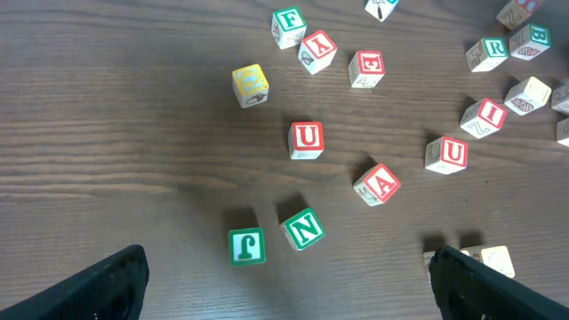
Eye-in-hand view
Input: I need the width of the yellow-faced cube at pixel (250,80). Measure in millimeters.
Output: 34
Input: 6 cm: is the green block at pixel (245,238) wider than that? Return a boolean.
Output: False
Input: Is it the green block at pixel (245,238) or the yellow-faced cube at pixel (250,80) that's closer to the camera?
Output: green block
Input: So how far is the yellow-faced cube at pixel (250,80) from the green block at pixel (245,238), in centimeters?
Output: 15.6
